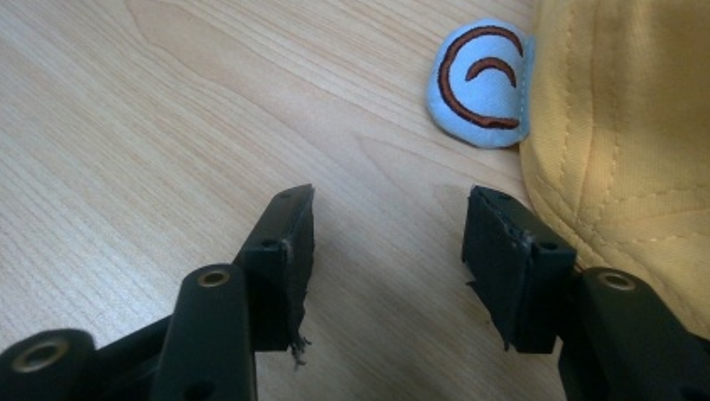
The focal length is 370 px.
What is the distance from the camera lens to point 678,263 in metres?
0.085

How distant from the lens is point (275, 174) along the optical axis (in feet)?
0.402

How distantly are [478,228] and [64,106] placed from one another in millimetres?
152

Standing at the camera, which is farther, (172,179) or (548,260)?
(172,179)

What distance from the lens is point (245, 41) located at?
15.0cm

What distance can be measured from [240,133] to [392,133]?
0.054m

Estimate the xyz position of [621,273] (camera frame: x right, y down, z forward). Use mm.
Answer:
(48, 13, 66)

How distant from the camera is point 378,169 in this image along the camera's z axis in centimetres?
12.3

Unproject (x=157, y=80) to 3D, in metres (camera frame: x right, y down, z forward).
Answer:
(-0.076, -0.047, 0.141)

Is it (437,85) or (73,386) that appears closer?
(73,386)

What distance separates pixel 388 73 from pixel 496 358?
105 millimetres

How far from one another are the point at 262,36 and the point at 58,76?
0.081 metres

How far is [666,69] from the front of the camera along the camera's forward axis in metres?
0.072

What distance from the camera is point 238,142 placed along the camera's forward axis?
128mm

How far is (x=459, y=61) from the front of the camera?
0.122 metres

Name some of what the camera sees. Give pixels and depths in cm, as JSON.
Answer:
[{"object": "brown curl", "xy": [489, 63], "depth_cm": 12.0}]

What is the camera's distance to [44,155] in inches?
4.96

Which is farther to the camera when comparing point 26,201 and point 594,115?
point 26,201
